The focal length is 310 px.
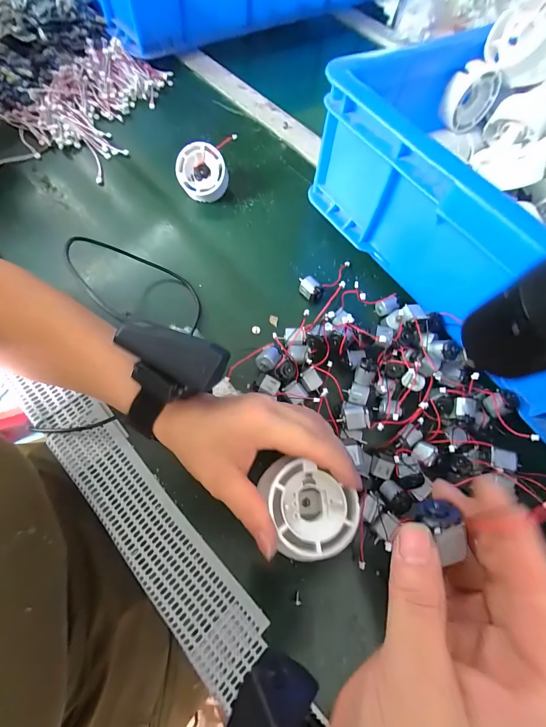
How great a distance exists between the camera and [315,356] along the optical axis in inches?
11.59

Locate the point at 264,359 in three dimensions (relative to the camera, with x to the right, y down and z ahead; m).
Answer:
(-0.008, -0.004, 0.283)

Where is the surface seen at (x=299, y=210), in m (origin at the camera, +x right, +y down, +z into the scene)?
(0.031, -0.177, 0.365)

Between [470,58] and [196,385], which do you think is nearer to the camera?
[196,385]

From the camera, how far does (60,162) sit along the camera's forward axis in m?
0.40

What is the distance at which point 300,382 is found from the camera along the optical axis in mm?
287

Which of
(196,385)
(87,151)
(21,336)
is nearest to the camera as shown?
(196,385)

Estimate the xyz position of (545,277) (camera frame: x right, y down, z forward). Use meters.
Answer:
(0.081, -0.025, 0.093)

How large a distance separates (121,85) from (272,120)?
8.41 inches

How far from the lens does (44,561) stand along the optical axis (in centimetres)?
17.4

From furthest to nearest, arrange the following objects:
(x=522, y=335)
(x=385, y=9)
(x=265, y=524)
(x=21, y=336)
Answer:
(x=385, y=9)
(x=21, y=336)
(x=265, y=524)
(x=522, y=335)

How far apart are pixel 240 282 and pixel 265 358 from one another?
0.358 ft

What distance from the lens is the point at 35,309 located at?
0.23 metres

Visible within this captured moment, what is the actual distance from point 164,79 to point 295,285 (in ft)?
1.29

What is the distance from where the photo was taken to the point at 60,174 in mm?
392

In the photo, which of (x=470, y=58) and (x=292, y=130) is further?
(x=292, y=130)

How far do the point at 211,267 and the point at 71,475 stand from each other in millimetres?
242

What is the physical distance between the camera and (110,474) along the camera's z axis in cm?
26.4

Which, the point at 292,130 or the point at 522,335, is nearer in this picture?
the point at 522,335

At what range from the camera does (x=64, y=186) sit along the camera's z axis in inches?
15.25

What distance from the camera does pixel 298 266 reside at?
351 millimetres

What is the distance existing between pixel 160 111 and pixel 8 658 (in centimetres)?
58.9

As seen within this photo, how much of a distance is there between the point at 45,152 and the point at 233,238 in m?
0.27
